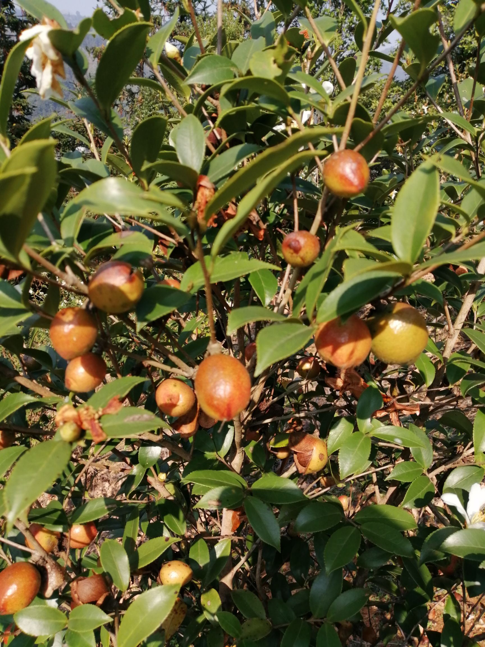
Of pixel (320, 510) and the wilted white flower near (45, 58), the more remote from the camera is pixel (320, 510).
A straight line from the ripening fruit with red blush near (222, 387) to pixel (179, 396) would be 90 millimetres long.
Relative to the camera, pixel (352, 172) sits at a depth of 351 millimetres.
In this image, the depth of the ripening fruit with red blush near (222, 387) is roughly 338 millimetres.
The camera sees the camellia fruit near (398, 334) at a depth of 366 millimetres.
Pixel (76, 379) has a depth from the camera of 370 millimetres.
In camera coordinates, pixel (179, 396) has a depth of 420 millimetres.
